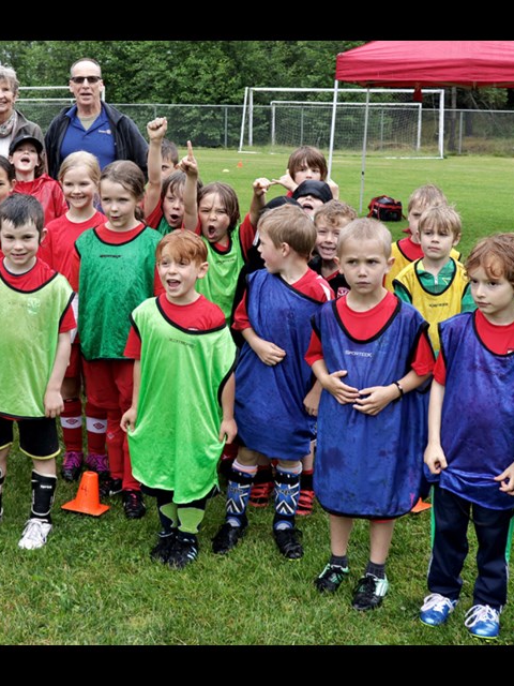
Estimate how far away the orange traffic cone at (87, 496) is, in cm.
490.6
